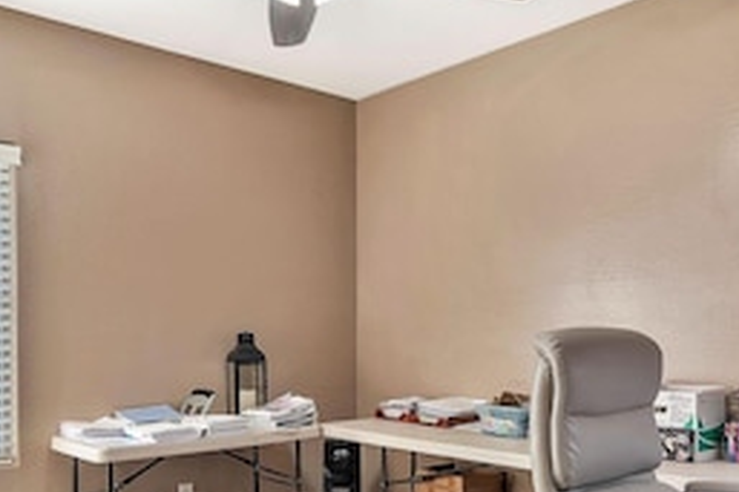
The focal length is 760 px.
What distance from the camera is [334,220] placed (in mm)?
4585

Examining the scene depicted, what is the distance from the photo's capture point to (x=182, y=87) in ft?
13.0

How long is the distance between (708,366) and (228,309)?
2.33 meters

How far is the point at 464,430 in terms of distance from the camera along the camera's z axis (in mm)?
3497

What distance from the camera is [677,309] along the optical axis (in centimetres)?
315

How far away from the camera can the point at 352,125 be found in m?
4.75

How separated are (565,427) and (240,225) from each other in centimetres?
252

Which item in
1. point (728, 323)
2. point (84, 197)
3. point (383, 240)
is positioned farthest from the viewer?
point (383, 240)

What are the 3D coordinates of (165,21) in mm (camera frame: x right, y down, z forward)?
(-913, -971, 3531)

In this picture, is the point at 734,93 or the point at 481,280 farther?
the point at 481,280

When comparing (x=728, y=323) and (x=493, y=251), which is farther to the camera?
(x=493, y=251)

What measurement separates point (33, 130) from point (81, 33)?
53 cm

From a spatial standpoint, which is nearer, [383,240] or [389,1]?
[389,1]

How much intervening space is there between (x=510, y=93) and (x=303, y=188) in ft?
4.16

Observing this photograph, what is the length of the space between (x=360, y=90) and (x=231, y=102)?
818mm

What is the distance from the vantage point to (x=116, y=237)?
363 centimetres

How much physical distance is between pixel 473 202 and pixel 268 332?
4.29ft

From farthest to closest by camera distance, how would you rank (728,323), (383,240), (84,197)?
(383,240) > (84,197) > (728,323)

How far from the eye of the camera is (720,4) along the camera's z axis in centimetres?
314

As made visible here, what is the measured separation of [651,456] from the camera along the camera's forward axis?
220 centimetres

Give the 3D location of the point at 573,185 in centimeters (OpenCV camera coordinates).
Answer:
(94, -26, 359)

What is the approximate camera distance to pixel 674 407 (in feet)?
9.32

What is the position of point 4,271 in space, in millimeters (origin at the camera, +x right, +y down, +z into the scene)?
(-1581, 127, 3269)
